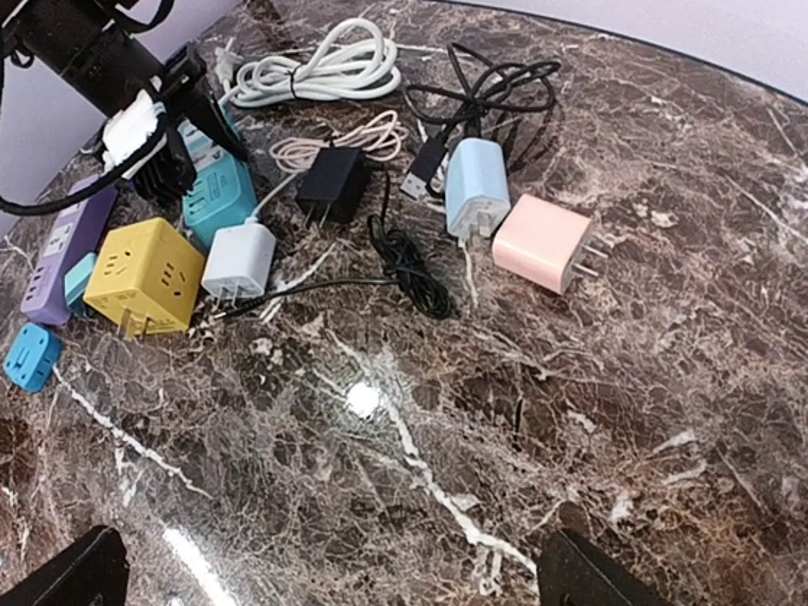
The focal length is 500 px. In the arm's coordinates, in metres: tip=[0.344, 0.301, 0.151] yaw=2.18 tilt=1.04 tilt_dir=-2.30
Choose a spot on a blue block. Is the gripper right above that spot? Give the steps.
Blue block: at (33, 355)
Spot straight below the gripper: (447, 571)
Gap right in the image ≈ -0.336 m
Gap up in the image ≈ 0.165 m
Image right, in the arm's axes = (cos(yaw), sin(yaw)) = (cos(2.18), sin(2.18)) = (-0.572, 0.820)
Image up, in the arm's axes = (-sin(yaw), cos(yaw)) = (-0.820, -0.572)
Move = gap right × image right + gap up × image up = -0.336 × (-0.572, 0.820) + 0.165 × (-0.820, -0.572) = (0.057, -0.370) m
Target = tip + move = (0.344, 0.301) + (0.057, -0.370) = (0.401, -0.069) m
Distance to move = √(0.057² + (-0.370)²) = 0.374 m
Lined up (within 0.02 m)? 0.374 ≥ 0.02, so no
